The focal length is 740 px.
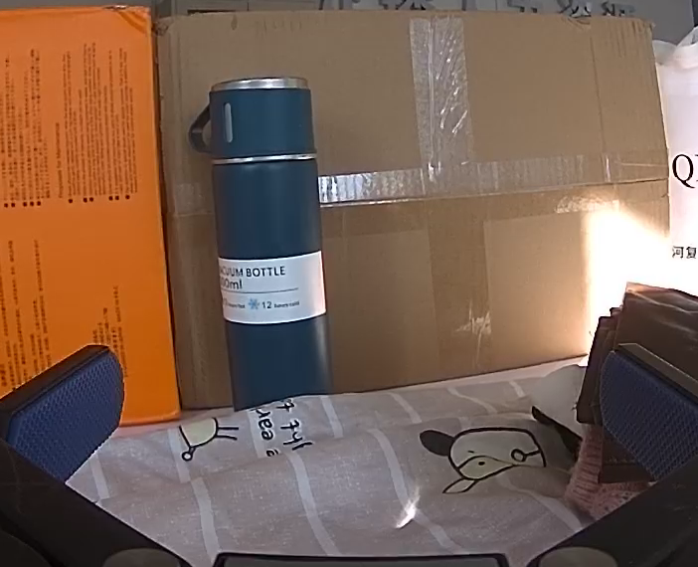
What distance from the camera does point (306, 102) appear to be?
0.444 metres

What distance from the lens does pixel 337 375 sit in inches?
21.67

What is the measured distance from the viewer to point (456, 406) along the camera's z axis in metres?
0.463

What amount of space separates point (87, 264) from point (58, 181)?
0.192 feet

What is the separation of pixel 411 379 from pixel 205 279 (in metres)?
0.178

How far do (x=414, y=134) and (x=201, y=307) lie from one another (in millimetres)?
198

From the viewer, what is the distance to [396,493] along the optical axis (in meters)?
0.332

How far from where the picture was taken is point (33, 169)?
1.510 feet

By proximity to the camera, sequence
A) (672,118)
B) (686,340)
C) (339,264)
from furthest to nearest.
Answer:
(672,118), (339,264), (686,340)

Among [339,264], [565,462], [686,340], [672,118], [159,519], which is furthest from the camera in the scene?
[672,118]

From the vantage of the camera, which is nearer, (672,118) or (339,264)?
(339,264)

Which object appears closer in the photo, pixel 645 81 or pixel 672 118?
pixel 645 81

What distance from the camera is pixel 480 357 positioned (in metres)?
0.584

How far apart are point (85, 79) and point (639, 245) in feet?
1.515

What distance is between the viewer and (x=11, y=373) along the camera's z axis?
46.9 centimetres

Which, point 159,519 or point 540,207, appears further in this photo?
point 540,207

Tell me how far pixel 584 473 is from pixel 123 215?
1.095ft

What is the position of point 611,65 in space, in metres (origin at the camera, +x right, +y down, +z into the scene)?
(0.222, -0.179, 0.576)

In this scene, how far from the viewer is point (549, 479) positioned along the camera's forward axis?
333 mm

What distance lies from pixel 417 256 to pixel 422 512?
0.265 meters

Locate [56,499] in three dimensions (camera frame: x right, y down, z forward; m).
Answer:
(-0.030, 0.023, 0.071)

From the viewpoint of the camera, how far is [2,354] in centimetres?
46.6

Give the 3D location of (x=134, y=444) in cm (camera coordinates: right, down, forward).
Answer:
(-12.0, 9.3, 40.1)
